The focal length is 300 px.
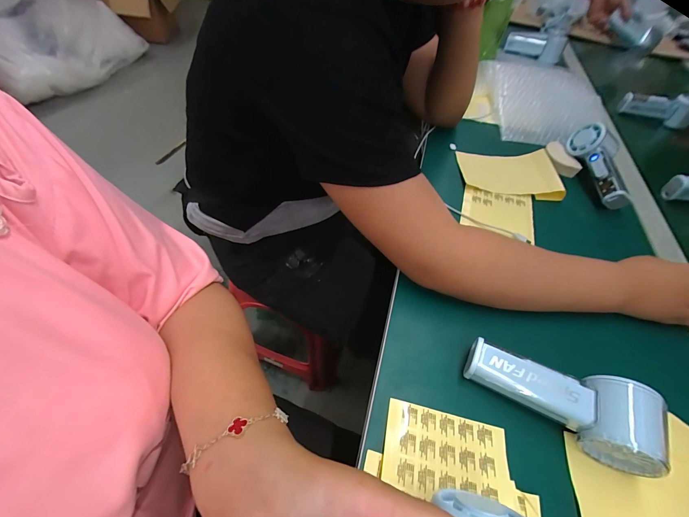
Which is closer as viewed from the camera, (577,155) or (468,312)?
(468,312)

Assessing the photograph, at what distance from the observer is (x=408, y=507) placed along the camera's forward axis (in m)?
0.147

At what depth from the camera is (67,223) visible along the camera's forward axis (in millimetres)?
185

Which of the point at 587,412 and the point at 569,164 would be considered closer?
the point at 587,412

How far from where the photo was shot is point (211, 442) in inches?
6.38

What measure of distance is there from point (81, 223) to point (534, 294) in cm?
40.3

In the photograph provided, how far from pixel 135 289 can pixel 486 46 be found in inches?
33.88

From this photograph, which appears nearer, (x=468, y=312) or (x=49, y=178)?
(x=49, y=178)

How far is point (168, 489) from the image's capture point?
10.81 inches

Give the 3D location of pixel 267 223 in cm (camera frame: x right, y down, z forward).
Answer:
(-12.2, -5.5, 47.3)

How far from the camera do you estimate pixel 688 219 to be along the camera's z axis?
535 mm

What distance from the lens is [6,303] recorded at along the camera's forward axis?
0.145 m

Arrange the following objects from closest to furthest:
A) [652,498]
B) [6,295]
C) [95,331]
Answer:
[6,295]
[95,331]
[652,498]

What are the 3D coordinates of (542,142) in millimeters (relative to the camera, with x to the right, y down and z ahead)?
(390, -228, 584)

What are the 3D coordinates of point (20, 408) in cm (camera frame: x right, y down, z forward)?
(-15.8, 7.3, 14.6)

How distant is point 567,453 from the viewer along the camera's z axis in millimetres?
260

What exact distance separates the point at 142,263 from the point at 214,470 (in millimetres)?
156

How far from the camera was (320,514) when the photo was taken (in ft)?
0.451

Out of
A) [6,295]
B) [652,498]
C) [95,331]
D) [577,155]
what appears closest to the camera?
[6,295]

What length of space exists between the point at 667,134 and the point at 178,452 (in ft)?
3.759

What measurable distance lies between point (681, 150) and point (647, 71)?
322 mm

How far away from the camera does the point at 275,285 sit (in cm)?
54.8

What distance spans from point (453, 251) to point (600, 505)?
0.237 m
